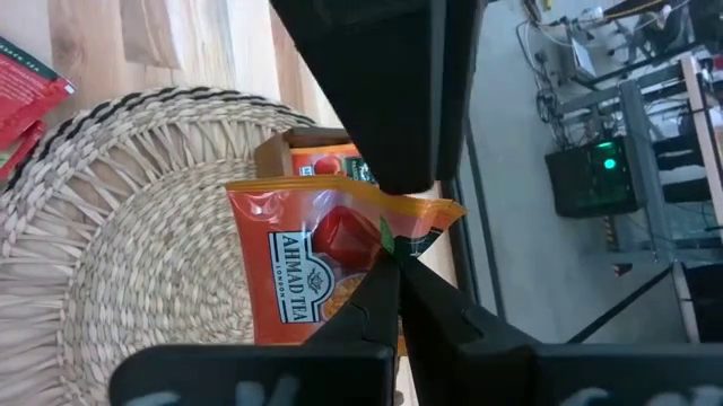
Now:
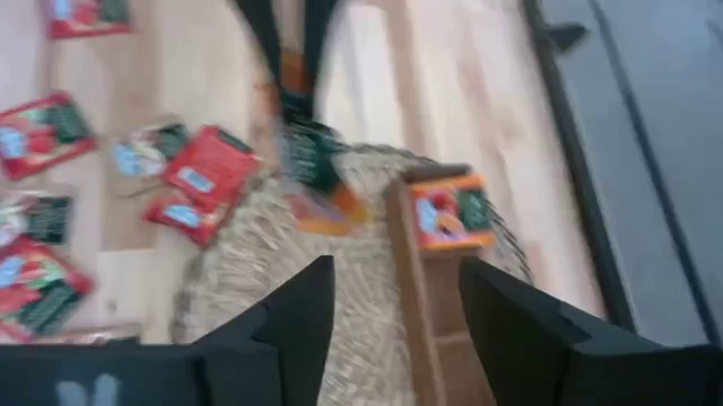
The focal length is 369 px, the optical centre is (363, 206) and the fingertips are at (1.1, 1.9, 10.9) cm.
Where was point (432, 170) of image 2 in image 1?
[314, 133]
